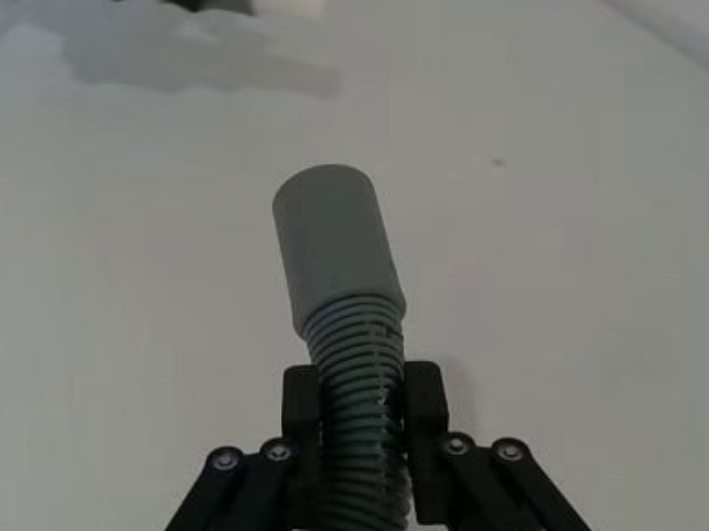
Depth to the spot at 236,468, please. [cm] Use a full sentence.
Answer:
The spot at 236,468 sits 14.4 centimeters from the camera.
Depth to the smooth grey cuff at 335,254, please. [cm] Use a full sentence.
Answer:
The smooth grey cuff at 335,254 sits 17.8 centimeters from the camera.
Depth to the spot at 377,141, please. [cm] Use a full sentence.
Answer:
The spot at 377,141 sits 31.4 centimeters from the camera.
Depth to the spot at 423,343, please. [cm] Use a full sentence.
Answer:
The spot at 423,343 sits 25.2 centimeters from the camera.
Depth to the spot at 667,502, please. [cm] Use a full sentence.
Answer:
The spot at 667,502 sits 22.0 centimeters from the camera.
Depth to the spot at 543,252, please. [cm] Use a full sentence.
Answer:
The spot at 543,252 sits 28.0 centimeters from the camera.
